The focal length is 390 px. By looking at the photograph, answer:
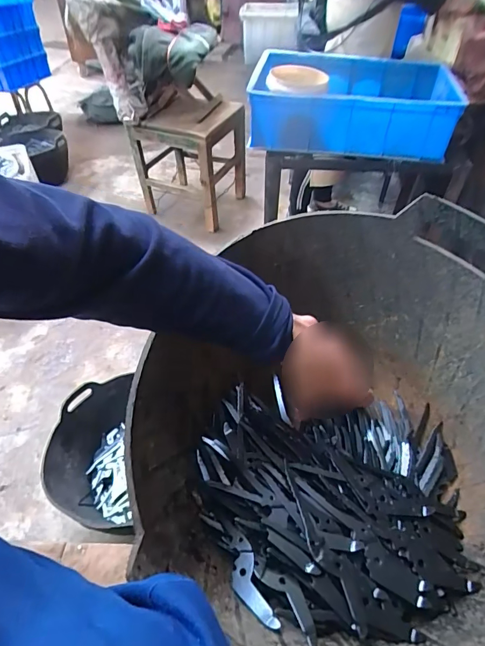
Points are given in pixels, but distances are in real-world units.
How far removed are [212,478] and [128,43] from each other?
1.989 m

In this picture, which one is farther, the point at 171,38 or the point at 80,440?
the point at 171,38

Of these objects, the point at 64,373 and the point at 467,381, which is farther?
the point at 64,373

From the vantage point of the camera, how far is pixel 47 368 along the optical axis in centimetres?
144.1

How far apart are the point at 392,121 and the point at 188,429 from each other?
2.955 ft

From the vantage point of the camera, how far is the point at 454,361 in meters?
0.475

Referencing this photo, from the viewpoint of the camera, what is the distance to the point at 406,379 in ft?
1.784

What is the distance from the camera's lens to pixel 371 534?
37.2 centimetres

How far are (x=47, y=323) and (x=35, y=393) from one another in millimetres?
334

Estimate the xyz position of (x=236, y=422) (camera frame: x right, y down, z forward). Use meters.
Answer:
(-0.007, 0.117, 0.463)

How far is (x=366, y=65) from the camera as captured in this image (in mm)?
1118

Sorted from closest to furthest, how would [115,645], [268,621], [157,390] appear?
[115,645]
[268,621]
[157,390]

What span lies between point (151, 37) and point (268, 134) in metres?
1.012

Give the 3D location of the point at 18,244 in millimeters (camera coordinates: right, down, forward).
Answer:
(-113, -40, 199)

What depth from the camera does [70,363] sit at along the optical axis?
1.455 m

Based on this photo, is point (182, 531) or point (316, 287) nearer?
point (182, 531)

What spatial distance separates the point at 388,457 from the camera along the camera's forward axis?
45.8 cm

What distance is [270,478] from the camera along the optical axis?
0.400 meters

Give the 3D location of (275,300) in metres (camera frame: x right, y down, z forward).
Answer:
(0.031, -0.021, 0.365)

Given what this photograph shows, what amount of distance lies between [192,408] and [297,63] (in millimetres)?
1087

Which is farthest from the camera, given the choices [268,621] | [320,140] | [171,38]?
[171,38]

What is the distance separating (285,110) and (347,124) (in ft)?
0.522

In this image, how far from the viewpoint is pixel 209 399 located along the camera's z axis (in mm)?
476
